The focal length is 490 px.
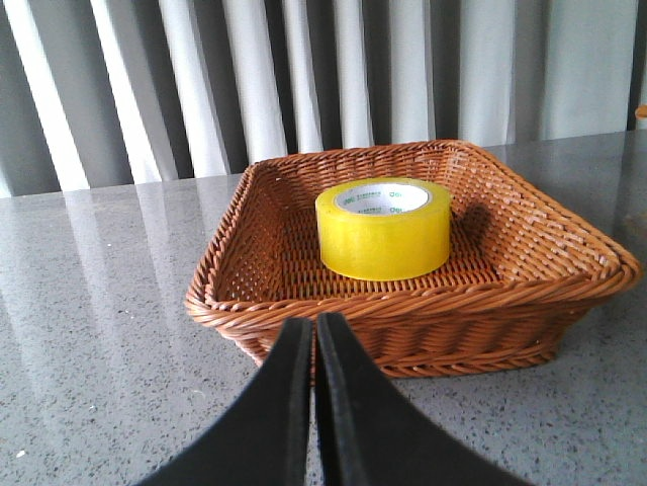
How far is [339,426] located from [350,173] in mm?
486

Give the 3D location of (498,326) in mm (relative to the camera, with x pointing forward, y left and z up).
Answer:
(268, -94, -57)

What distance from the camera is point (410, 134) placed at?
0.772m

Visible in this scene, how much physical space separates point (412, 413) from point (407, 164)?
1.615 ft

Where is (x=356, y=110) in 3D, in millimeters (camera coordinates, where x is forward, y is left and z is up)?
(750, -49, 166)

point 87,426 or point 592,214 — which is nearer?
point 87,426

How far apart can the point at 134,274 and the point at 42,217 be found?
28.2cm

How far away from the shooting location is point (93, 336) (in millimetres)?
372

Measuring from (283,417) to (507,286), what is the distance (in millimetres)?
208

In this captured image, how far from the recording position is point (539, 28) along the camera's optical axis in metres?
0.745

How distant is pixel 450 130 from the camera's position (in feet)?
2.627

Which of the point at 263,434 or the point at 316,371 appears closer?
the point at 263,434

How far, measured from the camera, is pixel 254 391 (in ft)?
0.257

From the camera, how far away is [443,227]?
1.275 feet

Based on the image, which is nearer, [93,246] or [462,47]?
[93,246]

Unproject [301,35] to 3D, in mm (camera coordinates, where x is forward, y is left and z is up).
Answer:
(699, 31, 259)

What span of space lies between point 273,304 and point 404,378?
9.9 centimetres

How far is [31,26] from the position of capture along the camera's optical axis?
2.209 ft

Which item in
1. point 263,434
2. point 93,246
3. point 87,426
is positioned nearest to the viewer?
point 263,434

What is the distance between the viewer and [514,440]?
24.9cm

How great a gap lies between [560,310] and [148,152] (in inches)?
25.33

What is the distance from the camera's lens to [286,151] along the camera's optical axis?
778mm

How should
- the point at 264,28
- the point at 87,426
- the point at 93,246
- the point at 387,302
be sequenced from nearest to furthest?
the point at 387,302 < the point at 87,426 < the point at 93,246 < the point at 264,28
